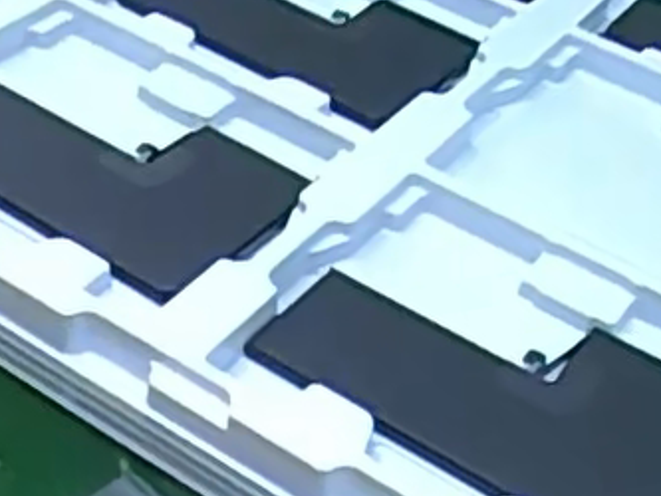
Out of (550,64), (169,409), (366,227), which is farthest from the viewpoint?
(550,64)

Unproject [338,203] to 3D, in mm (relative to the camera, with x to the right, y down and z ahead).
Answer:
(2, -12, 347)

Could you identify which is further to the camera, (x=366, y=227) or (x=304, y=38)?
(x=304, y=38)

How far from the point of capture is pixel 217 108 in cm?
38.3

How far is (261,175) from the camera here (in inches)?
14.26

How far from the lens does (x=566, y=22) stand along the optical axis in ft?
1.411

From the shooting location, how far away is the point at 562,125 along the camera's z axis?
413 mm

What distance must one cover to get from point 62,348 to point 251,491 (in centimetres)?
6.1

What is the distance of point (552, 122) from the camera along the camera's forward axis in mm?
414

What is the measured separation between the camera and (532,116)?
1.357ft

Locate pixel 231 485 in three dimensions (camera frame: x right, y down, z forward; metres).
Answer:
(-0.023, 0.056, 0.291)

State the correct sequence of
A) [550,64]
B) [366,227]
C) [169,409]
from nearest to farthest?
[169,409] → [366,227] → [550,64]

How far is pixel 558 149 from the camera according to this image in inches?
16.02

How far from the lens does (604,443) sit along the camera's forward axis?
0.297 metres

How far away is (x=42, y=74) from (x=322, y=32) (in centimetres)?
9.9

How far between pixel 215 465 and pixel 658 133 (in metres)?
0.199

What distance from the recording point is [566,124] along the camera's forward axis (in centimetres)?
41.4

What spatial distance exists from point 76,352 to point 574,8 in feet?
0.747

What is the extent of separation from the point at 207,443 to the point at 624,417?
0.337 feet

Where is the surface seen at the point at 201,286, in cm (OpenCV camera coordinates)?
(-3.3, 1.0, 31.4)

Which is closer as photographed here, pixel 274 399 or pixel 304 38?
pixel 274 399

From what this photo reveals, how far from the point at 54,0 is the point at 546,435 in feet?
0.722

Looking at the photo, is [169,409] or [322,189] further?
[322,189]
